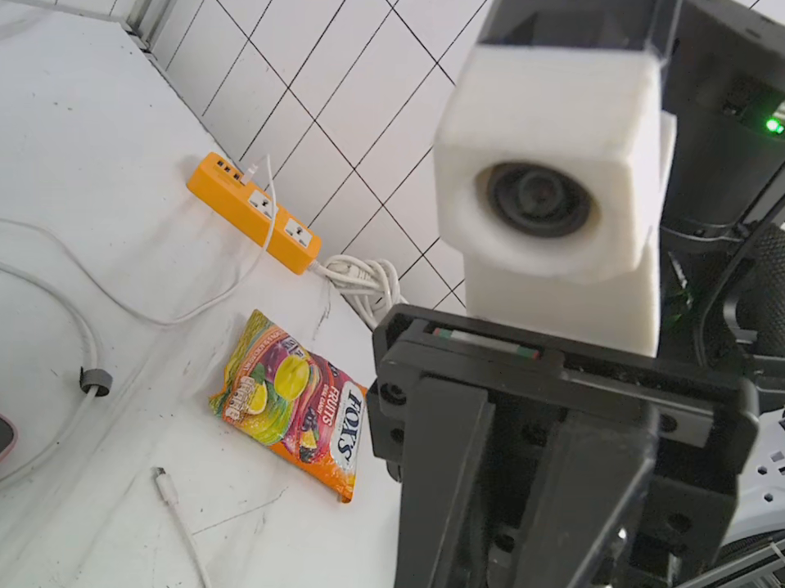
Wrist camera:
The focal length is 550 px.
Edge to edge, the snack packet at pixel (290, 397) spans 141 millimeters.
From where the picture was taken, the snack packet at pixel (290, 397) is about 495 millimeters away.
